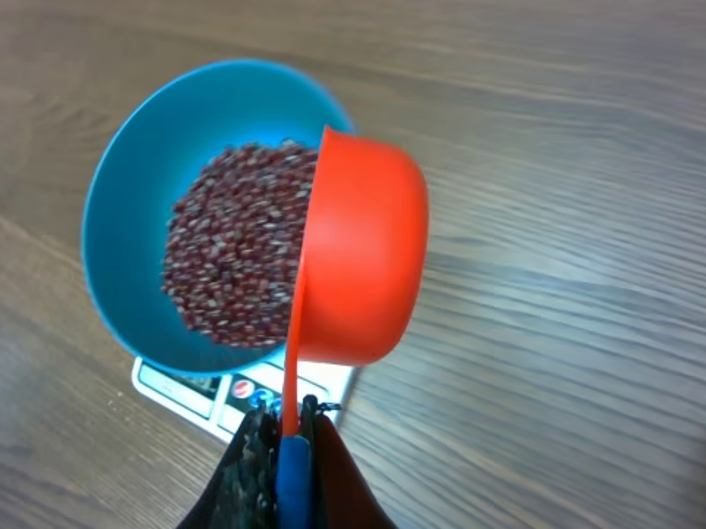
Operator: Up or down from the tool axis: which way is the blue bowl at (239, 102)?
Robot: up
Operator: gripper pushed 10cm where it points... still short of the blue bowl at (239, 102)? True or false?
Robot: True.
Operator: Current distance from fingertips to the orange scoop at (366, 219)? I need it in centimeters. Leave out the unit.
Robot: 4.8
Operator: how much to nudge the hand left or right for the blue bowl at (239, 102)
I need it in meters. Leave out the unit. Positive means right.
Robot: -0.039
